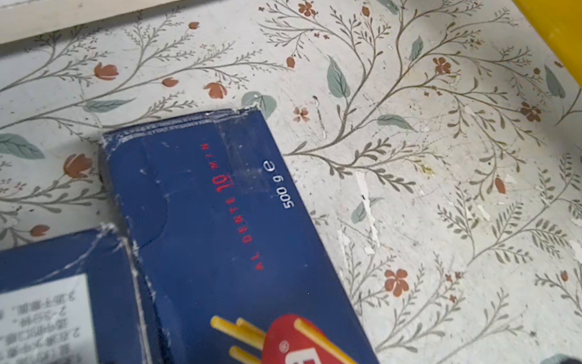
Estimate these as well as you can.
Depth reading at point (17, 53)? roughly 228 millimeters
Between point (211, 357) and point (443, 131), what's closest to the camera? point (211, 357)
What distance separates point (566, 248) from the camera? roughly 256 millimeters
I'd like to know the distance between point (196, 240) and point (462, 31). roughly 273 millimeters
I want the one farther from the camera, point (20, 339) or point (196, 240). point (196, 240)
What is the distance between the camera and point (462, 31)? roughly 329 millimeters
